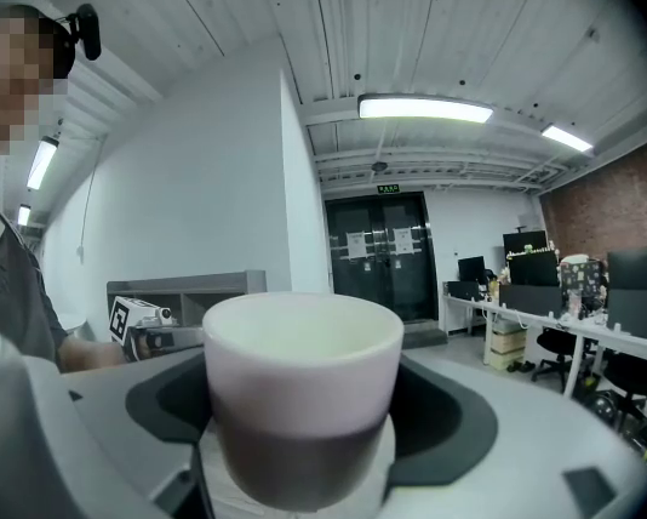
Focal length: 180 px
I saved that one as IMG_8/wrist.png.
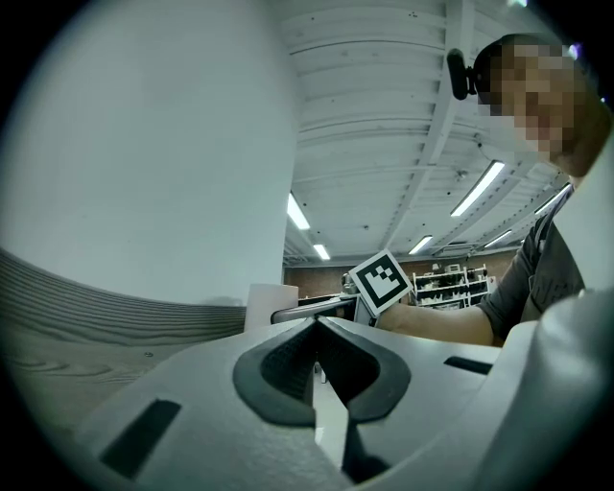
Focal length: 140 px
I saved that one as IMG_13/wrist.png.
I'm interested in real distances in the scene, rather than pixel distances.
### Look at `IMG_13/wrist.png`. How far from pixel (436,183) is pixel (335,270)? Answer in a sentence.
That's roughly 378 centimeters.

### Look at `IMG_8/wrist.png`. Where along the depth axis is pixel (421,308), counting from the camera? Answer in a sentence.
It's about 322 centimeters away.

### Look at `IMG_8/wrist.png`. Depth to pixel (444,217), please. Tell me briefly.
Somewhere near 323 centimeters.

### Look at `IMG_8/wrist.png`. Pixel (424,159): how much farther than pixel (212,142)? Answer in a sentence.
It's 152 centimeters deeper.

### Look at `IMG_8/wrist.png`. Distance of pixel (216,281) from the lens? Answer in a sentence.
I'd estimate 60 centimeters.

